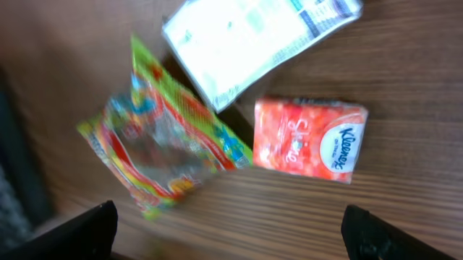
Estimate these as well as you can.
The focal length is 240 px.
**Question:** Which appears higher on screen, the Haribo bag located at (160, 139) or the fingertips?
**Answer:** The Haribo bag located at (160, 139).

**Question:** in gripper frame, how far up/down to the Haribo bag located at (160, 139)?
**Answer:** 27mm down.

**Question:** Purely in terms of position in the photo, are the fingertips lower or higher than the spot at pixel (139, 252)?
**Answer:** Higher.

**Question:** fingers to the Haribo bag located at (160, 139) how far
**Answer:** About 139mm.

